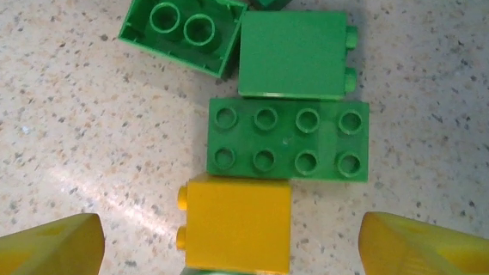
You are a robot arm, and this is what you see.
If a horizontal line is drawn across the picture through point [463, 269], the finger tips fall above it.
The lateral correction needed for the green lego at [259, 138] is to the right.
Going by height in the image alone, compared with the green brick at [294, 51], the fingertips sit lower.
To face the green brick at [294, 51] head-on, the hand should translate 2 centimeters right and 4 centimeters up.
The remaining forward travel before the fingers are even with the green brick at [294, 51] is 5 centimeters.
